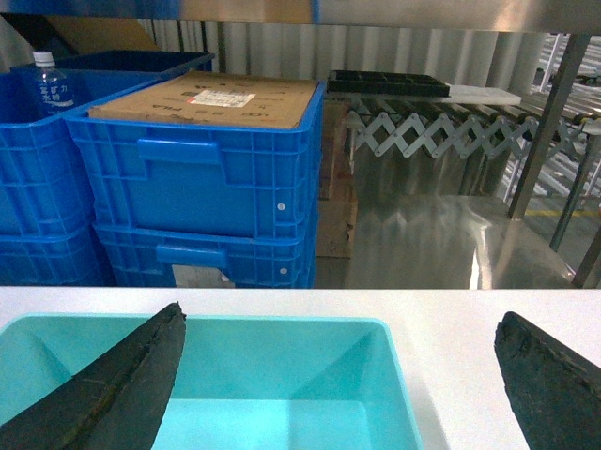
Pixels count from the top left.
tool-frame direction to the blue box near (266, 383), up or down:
down
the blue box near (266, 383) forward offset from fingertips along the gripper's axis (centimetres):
16
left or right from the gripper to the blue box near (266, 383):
left
